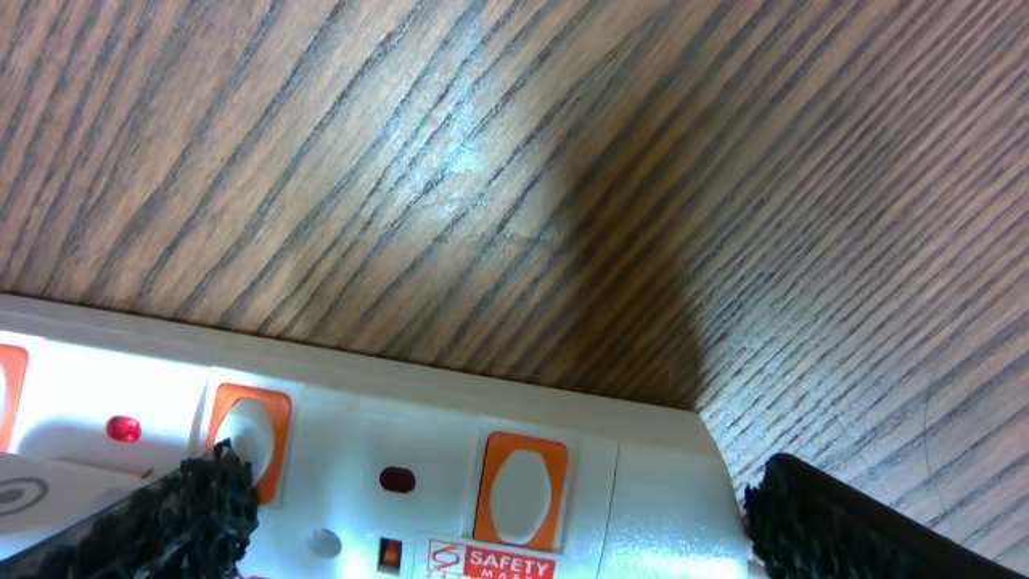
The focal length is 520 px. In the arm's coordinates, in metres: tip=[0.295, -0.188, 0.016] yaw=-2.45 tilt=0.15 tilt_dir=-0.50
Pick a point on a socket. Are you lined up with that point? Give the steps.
Socket: at (643, 468)
Going straight down, the gripper lands at: (509, 471)
Offset right in the picture ≈ 0.025 m
Offset up in the picture ≈ 0.000 m
Picture right, in the arm's axes = (cos(yaw), sin(yaw)) = (cos(-2.45), sin(-2.45)) = (-0.770, -0.638)
Picture up, in the arm's axes = (-sin(yaw), cos(yaw)) = (0.638, -0.770)
Move = offset right · picture right + offset up · picture up = 0.025 · (-0.770, -0.638) + 0.000 · (0.638, -0.770) = (-0.019, -0.016) m
New position = tip + move = (0.295, -0.188) + (-0.019, -0.016) = (0.276, -0.204) m
Length of the move = √((-0.019)² + (-0.016)²) = 0.025 m
Lined up (within 0.02 m)? 0.025 ≥ 0.02, so no
